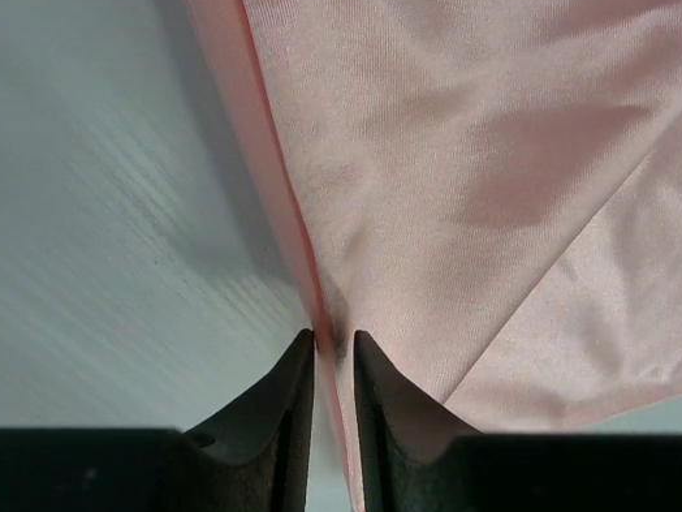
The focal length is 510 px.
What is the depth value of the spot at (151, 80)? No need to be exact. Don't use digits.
One hundred twenty-eight millimetres.

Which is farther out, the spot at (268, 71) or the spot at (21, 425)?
The spot at (21, 425).

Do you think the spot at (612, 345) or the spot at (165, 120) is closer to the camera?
The spot at (165, 120).

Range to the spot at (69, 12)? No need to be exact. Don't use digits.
One hundred eighteen millimetres.

